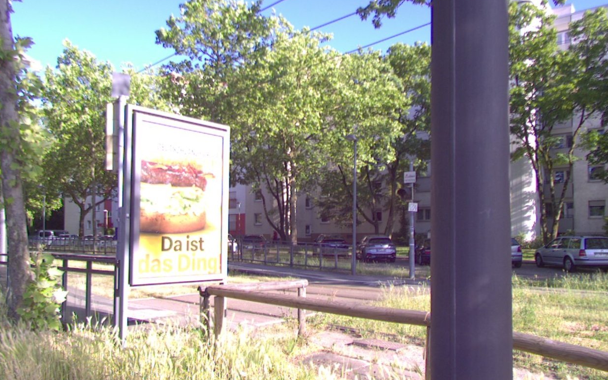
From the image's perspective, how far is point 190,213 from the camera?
19.2 feet

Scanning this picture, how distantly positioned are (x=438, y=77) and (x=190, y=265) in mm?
4325

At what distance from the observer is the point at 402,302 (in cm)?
901

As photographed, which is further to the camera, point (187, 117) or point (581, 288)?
point (581, 288)

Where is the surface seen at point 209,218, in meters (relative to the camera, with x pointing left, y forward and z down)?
(1.18, 6.04, 0.35)

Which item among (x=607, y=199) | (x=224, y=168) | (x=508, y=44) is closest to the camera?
(x=508, y=44)

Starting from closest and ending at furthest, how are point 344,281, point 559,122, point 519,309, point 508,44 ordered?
point 508,44 < point 519,309 < point 344,281 < point 559,122

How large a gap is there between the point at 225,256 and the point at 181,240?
2.29ft

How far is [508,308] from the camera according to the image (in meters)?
8.93

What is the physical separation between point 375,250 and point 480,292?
48.3 feet

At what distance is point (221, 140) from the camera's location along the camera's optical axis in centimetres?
627

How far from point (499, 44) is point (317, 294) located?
9.97 metres

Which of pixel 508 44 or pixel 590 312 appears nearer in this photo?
pixel 508 44

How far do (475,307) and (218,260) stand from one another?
17.5 feet

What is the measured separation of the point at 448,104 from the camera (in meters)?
2.07

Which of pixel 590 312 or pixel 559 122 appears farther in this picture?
pixel 559 122

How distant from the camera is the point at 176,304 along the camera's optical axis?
31.3 ft

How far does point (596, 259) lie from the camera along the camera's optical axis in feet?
62.5

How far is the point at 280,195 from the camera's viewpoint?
5120cm

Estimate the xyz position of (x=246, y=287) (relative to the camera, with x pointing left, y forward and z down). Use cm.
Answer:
(62, 514, 101)

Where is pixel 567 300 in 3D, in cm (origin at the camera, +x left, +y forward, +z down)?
(-527, 980, 217)

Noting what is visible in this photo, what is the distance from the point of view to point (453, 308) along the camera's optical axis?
8.62m

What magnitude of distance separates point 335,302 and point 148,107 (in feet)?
19.2
